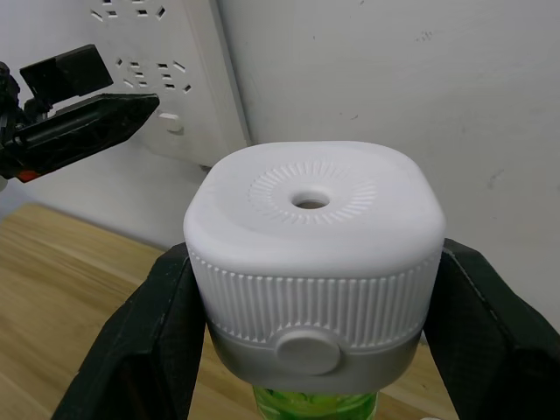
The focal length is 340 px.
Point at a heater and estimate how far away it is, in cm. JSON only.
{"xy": [311, 254], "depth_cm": 6.1}
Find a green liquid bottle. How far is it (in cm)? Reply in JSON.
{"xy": [314, 405], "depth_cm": 8.3}
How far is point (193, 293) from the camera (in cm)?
7.7
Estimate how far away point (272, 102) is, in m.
0.233
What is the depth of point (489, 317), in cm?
6.2
